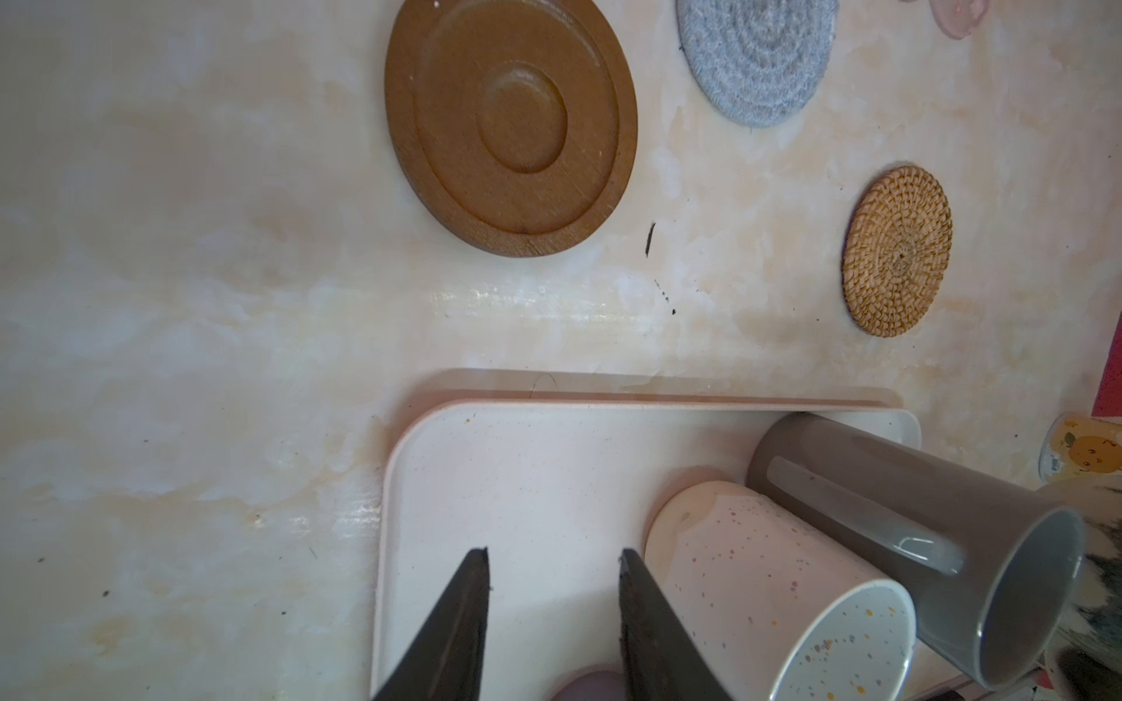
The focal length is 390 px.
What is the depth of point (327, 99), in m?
0.149
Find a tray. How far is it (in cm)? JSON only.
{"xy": [543, 483], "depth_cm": 20.4}
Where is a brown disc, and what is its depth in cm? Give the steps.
Pixel: (512, 115)
Edges: (389, 128), (636, 128)
Span in pixels = 636 - 389 = 247 px
Real span ≈ 10.8 cm
Distance = focal length · real span / span in pixels = 390 · 10.8 / 247 = 17.1 cm
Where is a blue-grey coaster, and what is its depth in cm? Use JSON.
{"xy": [754, 45], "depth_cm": 20.3}
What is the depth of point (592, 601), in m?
0.228
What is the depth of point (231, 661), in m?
0.168
